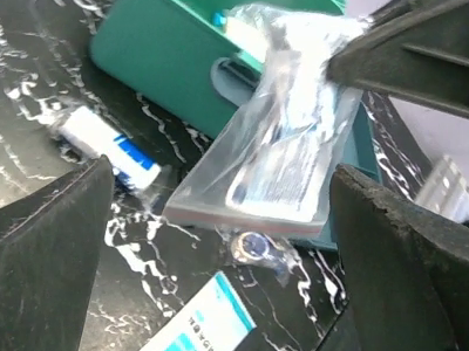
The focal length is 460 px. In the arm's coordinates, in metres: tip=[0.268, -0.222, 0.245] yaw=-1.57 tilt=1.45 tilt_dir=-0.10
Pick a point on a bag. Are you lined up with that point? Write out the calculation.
Bag: at (291, 135)
Going straight down, the gripper lands at: (8, 283)
Error right in the picture ≈ 0.053 m
Error up in the picture ≈ 0.040 m
Picture right, in the arm's axes = (cos(yaw), sin(yaw)) = (cos(-1.57), sin(-1.57)) = (0.001, -1.000)
Picture up, in the arm's axes = (-sin(yaw), cos(yaw)) = (1.000, 0.001)
Move = error right × picture right + error up × picture up = 0.053 × (0.001, -1.000) + 0.040 × (1.000, 0.001) = (0.040, -0.053) m
Goal = tip + move = (0.268, -0.222) + (0.040, -0.053) = (0.308, -0.275) m
Distance to move = √(0.040² + (-0.053)²) = 0.066 m
Lined up (within 0.02 m)? 0.066 ≥ 0.02, so no
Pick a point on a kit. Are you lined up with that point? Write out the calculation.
Kit: at (209, 6)
Going straight down, the gripper lands at: (8, 283)
Error right in the picture ≈ 0.138 m
Error up in the picture ≈ 0.317 m
Picture right, in the arm's axes = (cos(yaw), sin(yaw)) = (cos(-1.57), sin(-1.57)) = (0.001, -1.000)
Picture up, in the arm's axes = (-sin(yaw), cos(yaw)) = (1.000, 0.001)
Move = error right × picture right + error up × picture up = 0.138 × (0.001, -1.000) + 0.317 × (1.000, 0.001) = (0.317, -0.138) m
Goal = tip + move = (0.268, -0.222) + (0.317, -0.138) = (0.585, -0.360) m
Distance to move = √(0.317² + (-0.138)²) = 0.346 m
Lined up (within 0.02 m)? 0.346 ≥ 0.02, so no
